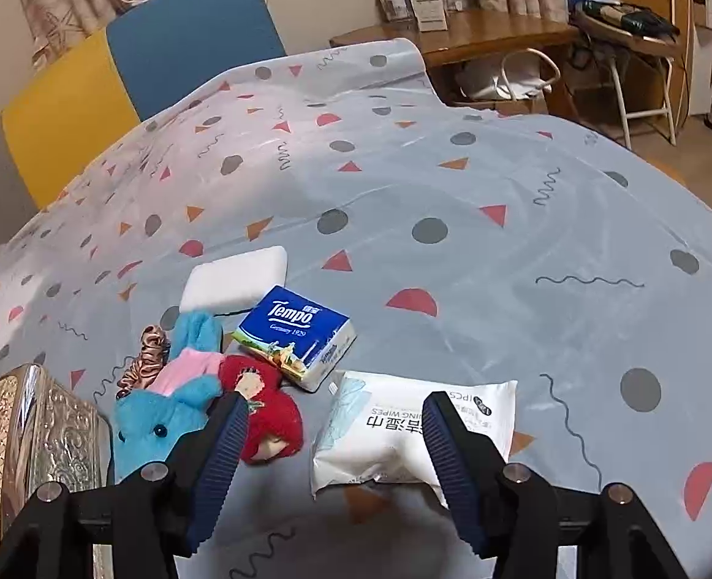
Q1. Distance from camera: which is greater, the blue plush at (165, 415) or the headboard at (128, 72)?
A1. the headboard

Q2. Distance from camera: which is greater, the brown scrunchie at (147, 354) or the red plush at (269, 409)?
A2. the brown scrunchie

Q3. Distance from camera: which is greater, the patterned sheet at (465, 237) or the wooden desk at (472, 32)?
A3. the wooden desk

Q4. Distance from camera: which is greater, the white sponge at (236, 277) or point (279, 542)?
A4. the white sponge at (236, 277)

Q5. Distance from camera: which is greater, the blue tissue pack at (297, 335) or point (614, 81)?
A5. point (614, 81)

